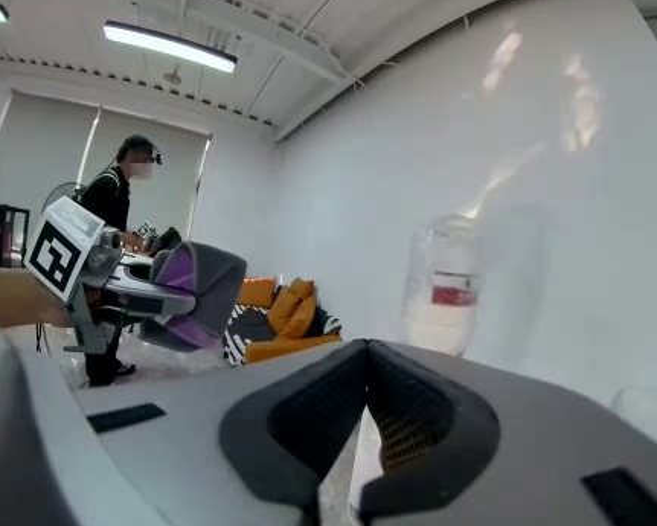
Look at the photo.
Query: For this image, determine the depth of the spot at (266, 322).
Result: 219.5 centimeters
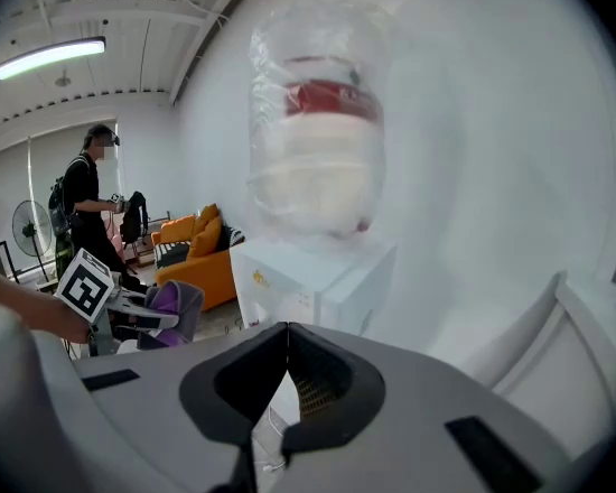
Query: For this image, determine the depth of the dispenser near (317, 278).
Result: 23.1 centimeters
